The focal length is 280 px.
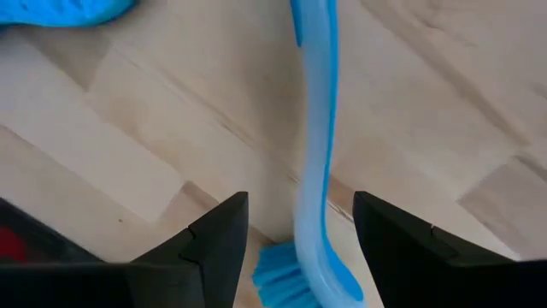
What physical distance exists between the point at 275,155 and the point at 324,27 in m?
0.066

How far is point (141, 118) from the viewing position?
148 mm

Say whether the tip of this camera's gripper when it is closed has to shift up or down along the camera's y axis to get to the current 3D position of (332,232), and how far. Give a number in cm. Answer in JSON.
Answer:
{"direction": "down", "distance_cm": 2.7}

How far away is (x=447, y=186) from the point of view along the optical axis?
0.473ft

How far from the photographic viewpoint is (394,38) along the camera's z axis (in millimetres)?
122

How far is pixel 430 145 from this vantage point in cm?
13.7

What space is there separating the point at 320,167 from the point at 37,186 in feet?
0.580

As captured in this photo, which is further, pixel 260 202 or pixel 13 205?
pixel 13 205

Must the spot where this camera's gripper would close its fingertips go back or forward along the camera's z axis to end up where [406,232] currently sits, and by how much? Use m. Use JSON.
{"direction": "back", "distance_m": 0.039}

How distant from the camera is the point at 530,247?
15.2 cm

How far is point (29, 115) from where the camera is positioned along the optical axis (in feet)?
0.509

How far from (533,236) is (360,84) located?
128 mm

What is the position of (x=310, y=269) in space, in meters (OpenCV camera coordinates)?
(0.016, 0.059, 0.140)

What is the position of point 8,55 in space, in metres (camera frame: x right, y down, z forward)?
(-0.141, -0.051, 0.143)

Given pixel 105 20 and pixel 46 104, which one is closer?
pixel 105 20

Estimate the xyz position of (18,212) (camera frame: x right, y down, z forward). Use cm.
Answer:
(-17.3, 3.9, 18.1)

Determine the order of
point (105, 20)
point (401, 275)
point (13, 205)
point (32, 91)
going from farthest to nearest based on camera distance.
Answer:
point (13, 205) → point (32, 91) → point (105, 20) → point (401, 275)

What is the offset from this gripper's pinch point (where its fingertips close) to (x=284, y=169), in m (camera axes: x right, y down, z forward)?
(-0.008, -0.010, 0.041)

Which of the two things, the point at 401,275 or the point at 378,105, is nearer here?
the point at 401,275

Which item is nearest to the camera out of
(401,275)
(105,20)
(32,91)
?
(401,275)

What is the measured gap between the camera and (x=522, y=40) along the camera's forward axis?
0.383 feet

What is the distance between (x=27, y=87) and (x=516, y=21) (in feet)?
0.784

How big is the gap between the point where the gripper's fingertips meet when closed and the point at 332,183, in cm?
4.5

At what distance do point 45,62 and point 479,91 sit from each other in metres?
0.215

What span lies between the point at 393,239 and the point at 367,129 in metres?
0.072

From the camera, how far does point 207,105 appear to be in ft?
0.466

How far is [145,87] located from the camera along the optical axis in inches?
5.58
